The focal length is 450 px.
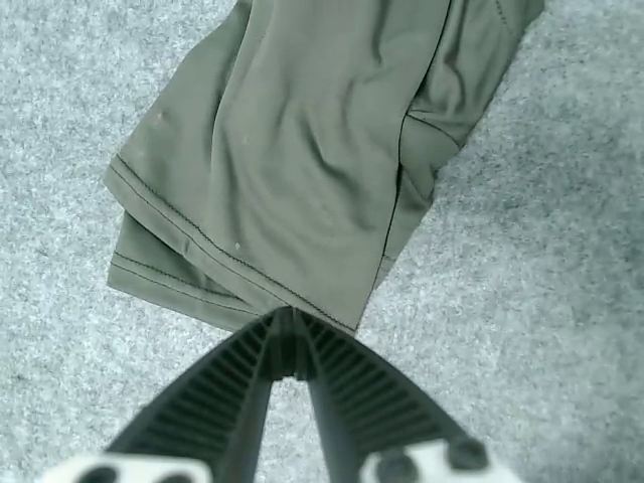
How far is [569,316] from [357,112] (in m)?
0.144

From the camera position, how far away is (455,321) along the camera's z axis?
233 mm

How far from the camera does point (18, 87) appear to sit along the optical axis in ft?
0.872

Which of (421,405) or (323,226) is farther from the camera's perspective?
(323,226)

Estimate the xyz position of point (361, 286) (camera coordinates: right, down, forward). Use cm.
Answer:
(2.1, 2.2, 23.3)

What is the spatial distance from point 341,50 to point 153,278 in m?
0.153

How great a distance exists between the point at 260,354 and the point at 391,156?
0.137 meters

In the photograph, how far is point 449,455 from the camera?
7.5cm

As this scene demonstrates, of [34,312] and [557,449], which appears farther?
[34,312]

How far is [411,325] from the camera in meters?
0.237

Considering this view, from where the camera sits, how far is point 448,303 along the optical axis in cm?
23.3

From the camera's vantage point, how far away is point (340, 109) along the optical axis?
224 millimetres

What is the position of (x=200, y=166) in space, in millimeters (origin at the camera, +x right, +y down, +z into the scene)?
(-65, -41, 245)

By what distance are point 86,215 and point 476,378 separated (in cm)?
23.5

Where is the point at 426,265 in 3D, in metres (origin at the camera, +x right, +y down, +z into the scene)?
(0.054, 0.012, 0.234)

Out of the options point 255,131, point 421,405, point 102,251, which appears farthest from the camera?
point 102,251

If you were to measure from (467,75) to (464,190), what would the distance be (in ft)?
0.177

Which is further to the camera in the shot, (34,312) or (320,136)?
(34,312)

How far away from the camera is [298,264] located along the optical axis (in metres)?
0.239

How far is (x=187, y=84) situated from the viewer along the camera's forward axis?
23.8 centimetres

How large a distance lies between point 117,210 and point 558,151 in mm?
237

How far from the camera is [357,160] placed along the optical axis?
228mm

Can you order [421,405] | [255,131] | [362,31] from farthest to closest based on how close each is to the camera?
[255,131] > [362,31] > [421,405]
